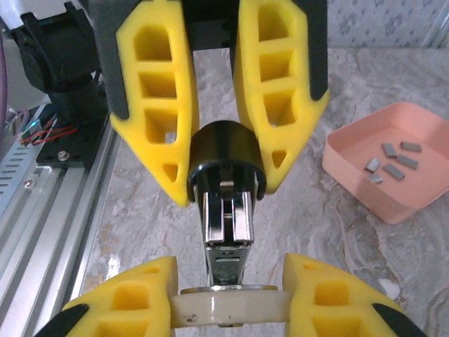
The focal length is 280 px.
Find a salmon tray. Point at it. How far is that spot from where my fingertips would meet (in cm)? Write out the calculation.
Where the fingertips would meet: pixel (228, 272), depth ≈ 9.3 cm
Salmon tray: pixel (348, 165), depth ≈ 31.4 cm
Forward = object depth − fingertip depth = 31.4 − 9.3 = 22.1 cm
Right of the fingertips ≈ 14.0 cm
Down from the fingertips ≈ -3.9 cm
Total distance = √(forward² + right² + down²) = √(22.1² + 14.0² + (-3.9)²) = 26.5 cm
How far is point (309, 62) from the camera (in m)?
0.084
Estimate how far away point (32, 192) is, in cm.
32.4
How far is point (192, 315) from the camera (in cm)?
5.9
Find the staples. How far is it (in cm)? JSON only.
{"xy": [393, 171], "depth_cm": 35.5}
